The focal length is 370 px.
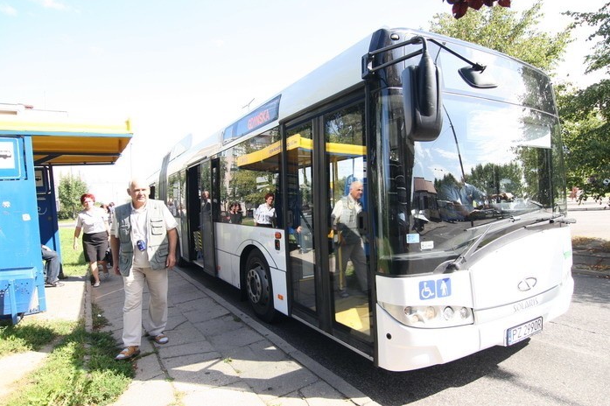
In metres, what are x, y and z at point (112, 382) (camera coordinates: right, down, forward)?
(-1.80, 1.68, 3.46)

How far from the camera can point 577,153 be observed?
27.6ft

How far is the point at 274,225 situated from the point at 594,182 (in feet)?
27.3

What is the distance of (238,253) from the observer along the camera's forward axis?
583 centimetres

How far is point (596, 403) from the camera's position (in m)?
2.89

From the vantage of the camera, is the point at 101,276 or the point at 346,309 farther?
the point at 101,276

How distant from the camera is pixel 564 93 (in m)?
11.0

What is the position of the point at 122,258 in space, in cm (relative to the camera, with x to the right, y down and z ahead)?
(-206, 63, 420)

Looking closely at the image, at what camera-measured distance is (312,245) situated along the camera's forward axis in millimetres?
3892

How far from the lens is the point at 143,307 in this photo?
246 inches

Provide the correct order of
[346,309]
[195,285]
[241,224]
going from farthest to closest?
[195,285]
[241,224]
[346,309]

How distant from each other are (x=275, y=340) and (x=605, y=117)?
9.40m

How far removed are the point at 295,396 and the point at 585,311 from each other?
14.4 ft

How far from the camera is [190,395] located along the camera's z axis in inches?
130

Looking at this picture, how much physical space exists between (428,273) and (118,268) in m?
3.44

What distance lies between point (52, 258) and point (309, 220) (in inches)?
257

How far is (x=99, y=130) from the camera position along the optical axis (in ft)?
16.5

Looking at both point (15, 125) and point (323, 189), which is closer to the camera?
point (323, 189)

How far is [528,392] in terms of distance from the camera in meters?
3.10

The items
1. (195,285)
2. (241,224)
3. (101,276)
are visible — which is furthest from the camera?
(101,276)

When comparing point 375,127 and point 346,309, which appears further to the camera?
point 346,309

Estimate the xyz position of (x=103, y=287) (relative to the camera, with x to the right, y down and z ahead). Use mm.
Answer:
(-4378, 1838, 8053)

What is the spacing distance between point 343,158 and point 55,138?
14.7 ft
